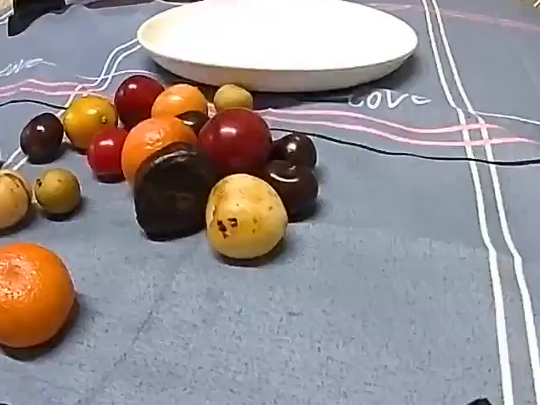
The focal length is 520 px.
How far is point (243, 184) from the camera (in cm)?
23.3
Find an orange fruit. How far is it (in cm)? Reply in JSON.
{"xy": [21, 282], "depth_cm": 19.2}
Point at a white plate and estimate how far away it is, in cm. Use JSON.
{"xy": [252, 40], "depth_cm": 48.4}
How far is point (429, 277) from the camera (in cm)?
22.5
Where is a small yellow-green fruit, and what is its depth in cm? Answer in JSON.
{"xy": [58, 187], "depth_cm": 26.6}
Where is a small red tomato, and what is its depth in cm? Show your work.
Location: (104, 150)
Edges: (103, 181), (107, 127)
Size in pixels = √((107 - 103)² + (181 - 127)²) = 54 px
True size ≈ 3.3 cm
Distance from the camera = focal length × true size / size in pixels = 520 × 3.3 / 54 = 31.8 cm
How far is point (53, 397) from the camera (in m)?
0.182
